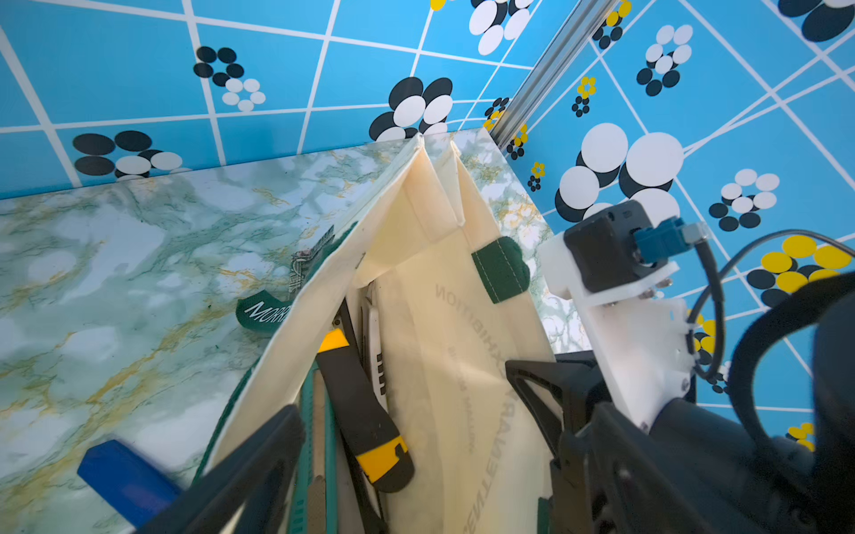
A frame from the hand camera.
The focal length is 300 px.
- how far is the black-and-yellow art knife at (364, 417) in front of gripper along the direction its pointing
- roughly 12 centimetres
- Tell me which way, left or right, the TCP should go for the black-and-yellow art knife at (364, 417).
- left
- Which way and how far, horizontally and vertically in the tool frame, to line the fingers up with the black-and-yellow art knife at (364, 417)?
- left: 7 centimetres, then down: 16 centimetres
